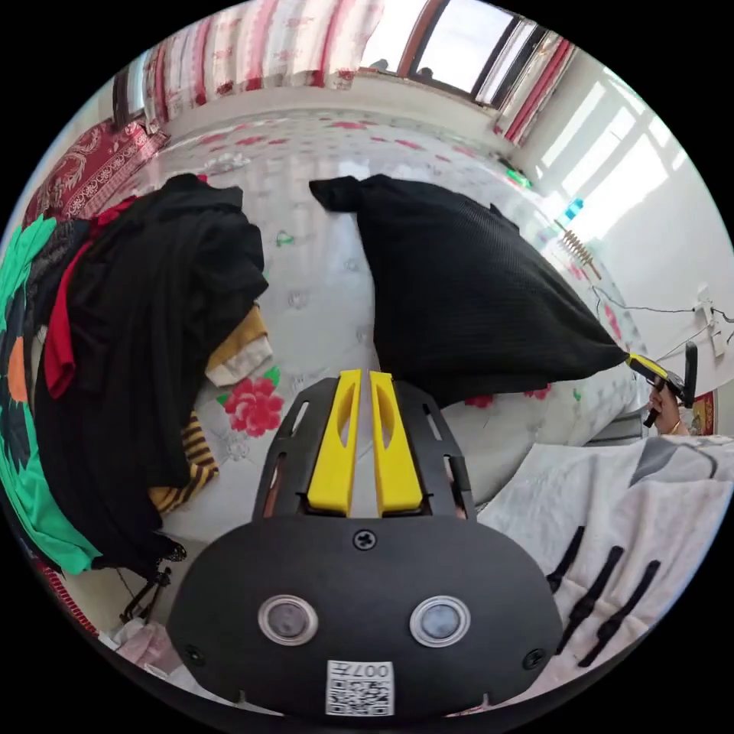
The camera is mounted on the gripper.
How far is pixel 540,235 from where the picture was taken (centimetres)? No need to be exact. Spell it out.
sixty-eight centimetres
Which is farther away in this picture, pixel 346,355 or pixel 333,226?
pixel 333,226
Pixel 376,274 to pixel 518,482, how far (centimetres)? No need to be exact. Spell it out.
forty-seven centimetres
